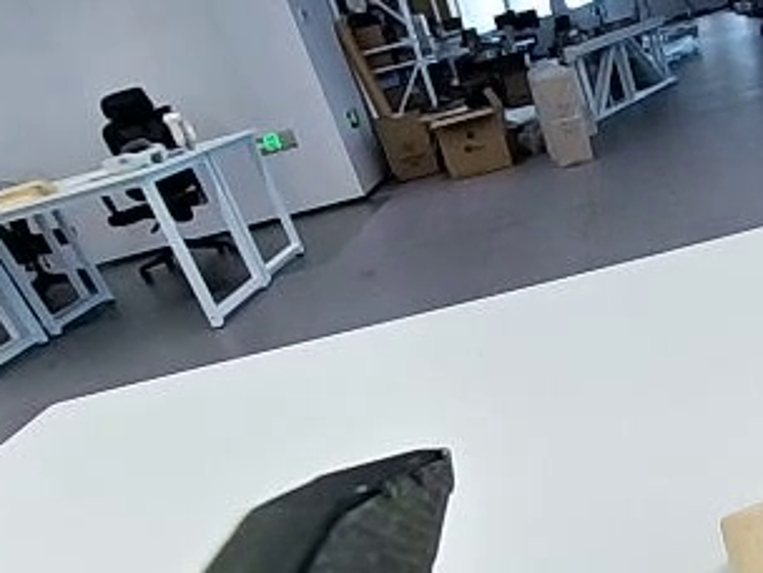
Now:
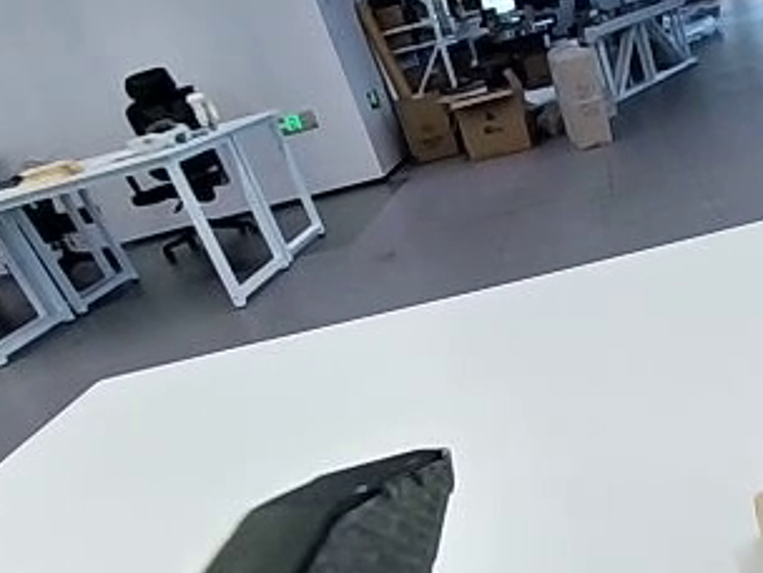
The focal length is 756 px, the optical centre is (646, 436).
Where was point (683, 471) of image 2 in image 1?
[650, 493]
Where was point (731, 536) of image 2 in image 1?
[698, 562]
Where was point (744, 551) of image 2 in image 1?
out of view
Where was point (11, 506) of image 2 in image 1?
out of view
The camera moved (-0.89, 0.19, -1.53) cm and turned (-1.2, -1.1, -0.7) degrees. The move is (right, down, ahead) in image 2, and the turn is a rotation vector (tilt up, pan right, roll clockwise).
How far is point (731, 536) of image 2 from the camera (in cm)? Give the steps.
Same point in image 1: (698, 562)
Lens distortion: small
With the camera's turn undone = (698, 562) rotated by (1.2, 1.1, 0.7) degrees = (711, 547)
Disparity in x = 711 − 731 = -20 px
Pixels from centre = 711 − 646 = 65 px
Depth = (focal length × move right − pixels from centre × move ahead) / disparity = (756 × (-0.89) − 65 × (-1.53)) / (-20) = (-672.84 − (-99.45)) / (-20) = -573.39 / (-20) = 28.7 cm
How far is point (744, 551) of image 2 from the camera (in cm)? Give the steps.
Same point in image 1: out of view, so can't triangulate
Depth ≈ 27.3 cm
